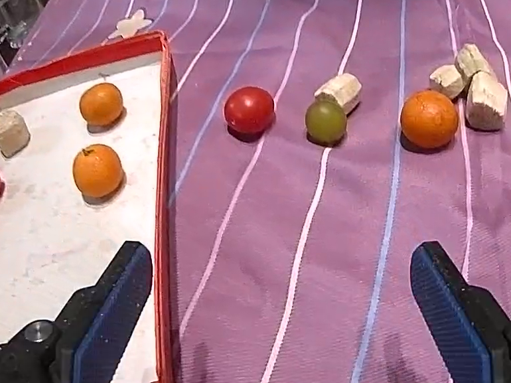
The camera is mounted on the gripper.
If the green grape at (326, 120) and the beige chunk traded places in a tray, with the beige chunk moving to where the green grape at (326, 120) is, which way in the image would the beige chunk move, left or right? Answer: right
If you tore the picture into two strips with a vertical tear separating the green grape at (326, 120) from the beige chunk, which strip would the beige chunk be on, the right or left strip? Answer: left
